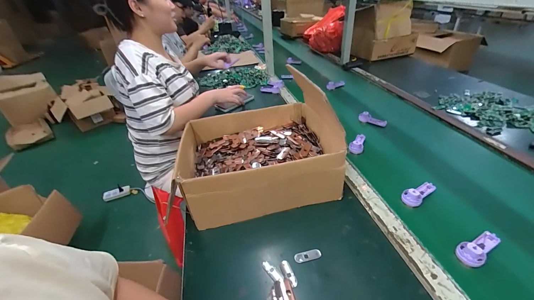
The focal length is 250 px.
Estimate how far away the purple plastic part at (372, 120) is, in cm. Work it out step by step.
Edges: (358, 115), (387, 122)
Physical size ≈ 10.3 cm
Size in pixels = √((387 − 358)² + (122 − 115)²) = 30 px
Depth = focal length × physical size ÷ size in pixels = 250 × 10.3 ÷ 30 = 85.8 cm
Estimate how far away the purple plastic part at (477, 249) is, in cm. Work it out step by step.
Edges: (463, 263), (493, 233)
Physical size ≈ 8.0 cm
Size in pixels = √((493 − 463)² + (263 − 233)²) = 42 px
Depth = focal length × physical size ÷ size in pixels = 250 × 8.0 ÷ 42 = 47.6 cm
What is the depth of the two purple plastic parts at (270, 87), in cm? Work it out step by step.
Edges: (261, 86), (282, 87)
Physical size ≈ 10.4 cm
Size in pixels = √((282 − 261)² + (87 − 86)²) = 21 px
Depth = focal length × physical size ÷ size in pixels = 250 × 10.4 ÷ 21 = 123.8 cm
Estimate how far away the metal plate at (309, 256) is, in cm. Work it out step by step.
Edges: (294, 259), (321, 252)
Physical size ≈ 5.4 cm
Size in pixels = √((321 − 294)² + (259 − 252)²) = 28 px
Depth = focal length × physical size ÷ size in pixels = 250 × 5.4 ÷ 28 = 48.2 cm
